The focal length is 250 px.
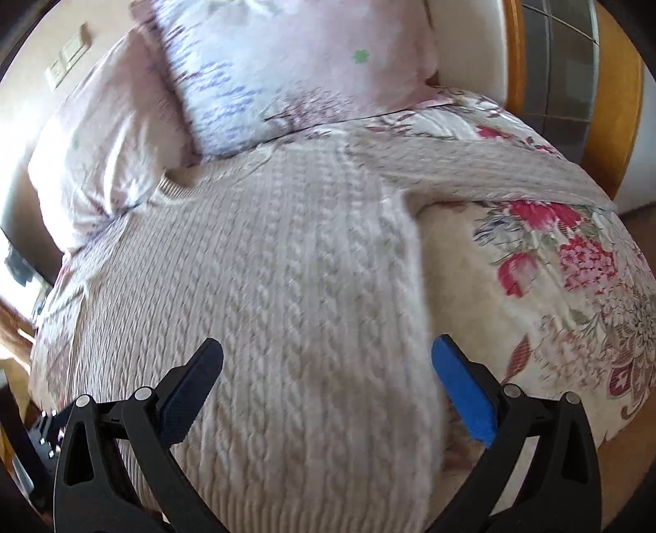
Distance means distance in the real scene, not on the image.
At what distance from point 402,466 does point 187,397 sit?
0.404 feet

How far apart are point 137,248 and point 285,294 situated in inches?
11.75

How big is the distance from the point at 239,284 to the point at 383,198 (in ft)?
0.51

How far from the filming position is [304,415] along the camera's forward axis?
142mm

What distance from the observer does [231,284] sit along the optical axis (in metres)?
0.22

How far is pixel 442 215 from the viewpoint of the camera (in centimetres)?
21.4

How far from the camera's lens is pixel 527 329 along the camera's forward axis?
134 millimetres

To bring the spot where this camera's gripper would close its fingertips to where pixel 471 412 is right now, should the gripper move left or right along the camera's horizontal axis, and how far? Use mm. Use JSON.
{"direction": "right", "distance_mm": 48}

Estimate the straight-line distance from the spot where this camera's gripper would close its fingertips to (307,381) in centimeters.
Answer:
5.1

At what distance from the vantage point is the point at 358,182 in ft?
0.85

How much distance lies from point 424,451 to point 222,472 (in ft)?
0.45

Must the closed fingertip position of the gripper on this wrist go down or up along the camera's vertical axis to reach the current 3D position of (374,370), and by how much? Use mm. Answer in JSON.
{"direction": "down", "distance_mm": 30}

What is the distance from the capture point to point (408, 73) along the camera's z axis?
11.37 inches

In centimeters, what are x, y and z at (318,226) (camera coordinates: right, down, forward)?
(-0.9, -3.7, 23.5)

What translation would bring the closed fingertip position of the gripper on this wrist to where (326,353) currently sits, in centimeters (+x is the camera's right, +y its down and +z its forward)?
(-0.2, 2.3, 3.6)

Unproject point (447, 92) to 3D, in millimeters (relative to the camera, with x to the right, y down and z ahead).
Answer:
(238, -345, 373)

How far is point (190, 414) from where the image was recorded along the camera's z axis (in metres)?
0.07

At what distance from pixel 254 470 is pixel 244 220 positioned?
0.25 meters

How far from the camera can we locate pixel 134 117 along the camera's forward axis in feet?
0.87

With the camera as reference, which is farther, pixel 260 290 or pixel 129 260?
pixel 129 260

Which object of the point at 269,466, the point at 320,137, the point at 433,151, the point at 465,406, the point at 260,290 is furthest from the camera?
the point at 320,137

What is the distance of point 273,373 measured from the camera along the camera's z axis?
6.47 inches

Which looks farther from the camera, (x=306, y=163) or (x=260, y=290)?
(x=306, y=163)

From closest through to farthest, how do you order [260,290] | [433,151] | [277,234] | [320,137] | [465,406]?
[465,406], [260,290], [277,234], [433,151], [320,137]

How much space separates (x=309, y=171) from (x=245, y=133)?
15.0 cm

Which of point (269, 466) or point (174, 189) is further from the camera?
point (174, 189)

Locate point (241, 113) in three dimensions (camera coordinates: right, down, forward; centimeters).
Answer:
(-13.0, -22.8, 31.5)
